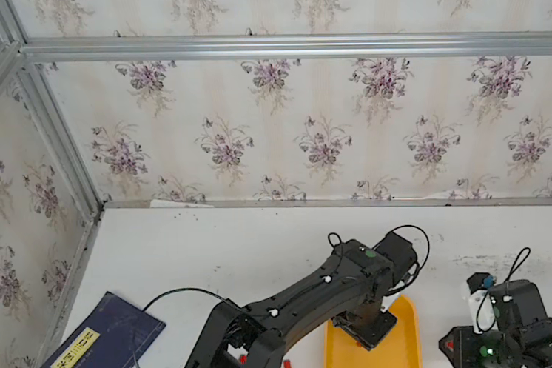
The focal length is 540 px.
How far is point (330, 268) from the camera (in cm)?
69.9
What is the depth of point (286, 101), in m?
1.087
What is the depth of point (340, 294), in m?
0.670
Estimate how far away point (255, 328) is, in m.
0.598
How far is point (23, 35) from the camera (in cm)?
94.0
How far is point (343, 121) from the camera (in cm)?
111.8
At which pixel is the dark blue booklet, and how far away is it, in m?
(92, 360), 0.959 m
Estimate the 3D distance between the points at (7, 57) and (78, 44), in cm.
11.6
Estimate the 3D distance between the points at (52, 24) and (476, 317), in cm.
86.5
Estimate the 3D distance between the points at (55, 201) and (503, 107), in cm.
94.5
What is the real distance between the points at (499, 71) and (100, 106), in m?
0.784
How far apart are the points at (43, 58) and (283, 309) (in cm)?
71.4
